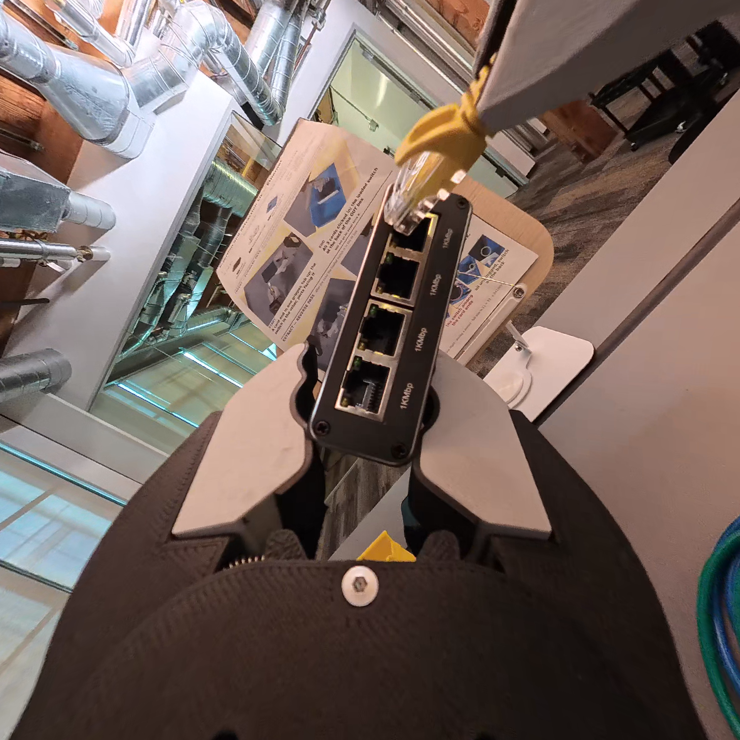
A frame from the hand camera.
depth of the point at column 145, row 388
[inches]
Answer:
162.3 inches or so.
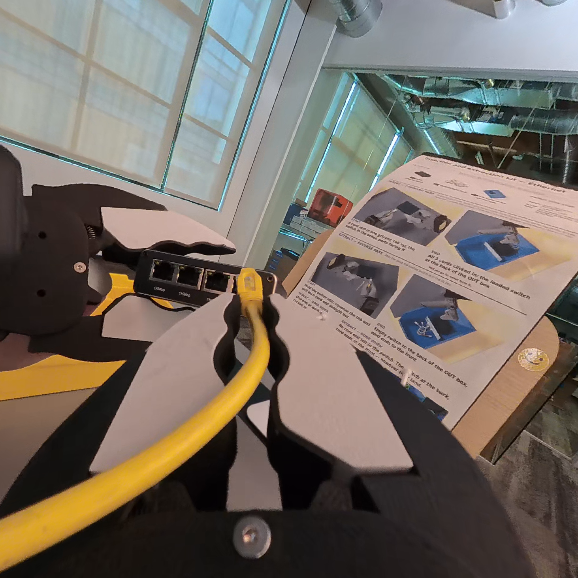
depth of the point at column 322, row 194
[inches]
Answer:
166.1 inches or so.
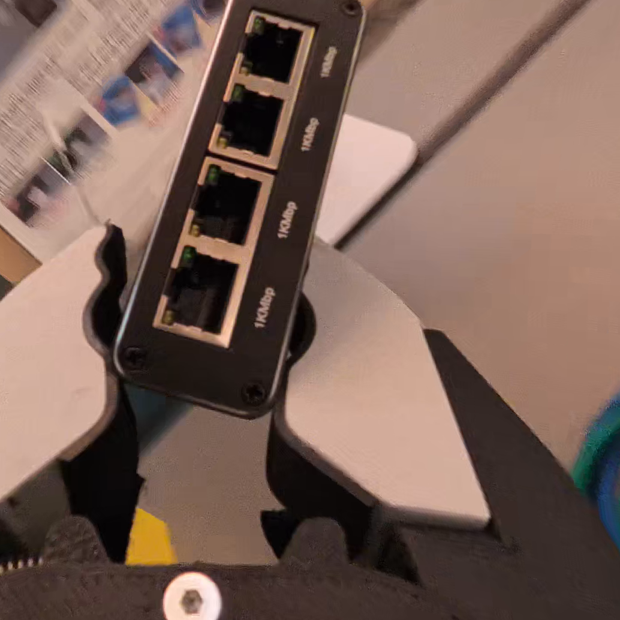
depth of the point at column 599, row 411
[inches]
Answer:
10.0 inches or so.
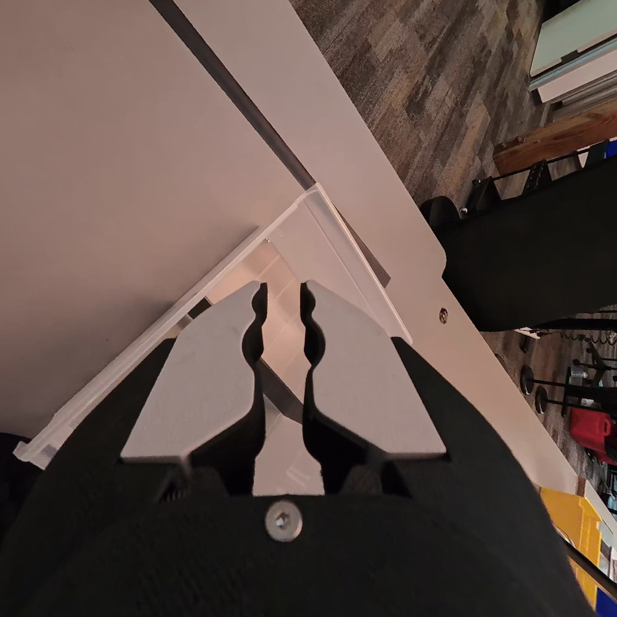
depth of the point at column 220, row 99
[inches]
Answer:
13.0 inches or so.
